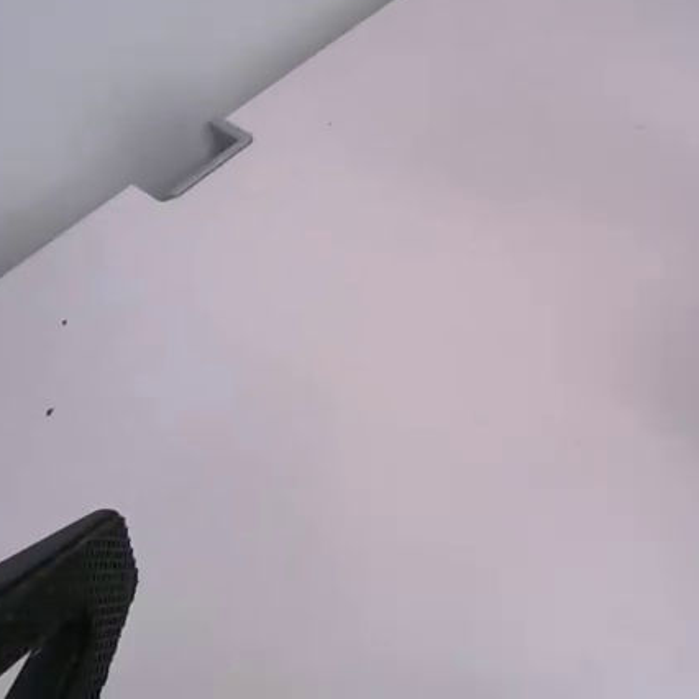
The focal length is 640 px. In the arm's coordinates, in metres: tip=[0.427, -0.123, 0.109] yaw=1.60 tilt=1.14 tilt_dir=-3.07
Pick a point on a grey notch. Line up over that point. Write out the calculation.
Grey notch: at (219, 159)
Spot straight below the gripper: (485, 695)
Gap right in the picture ≈ -0.137 m
Gap up in the picture ≈ 0.265 m
Picture right, in the arm's axes = (cos(yaw), sin(yaw)) = (cos(1.60), sin(1.60)) = (-0.029, 1.000)
Picture up, in the arm's axes = (-sin(yaw), cos(yaw)) = (-1.000, -0.029)
Move = gap right × picture right + gap up × picture up = -0.137 × (-0.029, 1.000) + 0.265 × (-1.000, -0.029) = (-0.261, -0.145) m
Target = tip + move = (0.427, -0.123) + (-0.261, -0.145) = (0.166, -0.268) m
Length of the move = √((-0.261)² + (-0.145)²) = 0.299 m
Lined up already (within 0.02 m)? 0.299 ≥ 0.02, so no
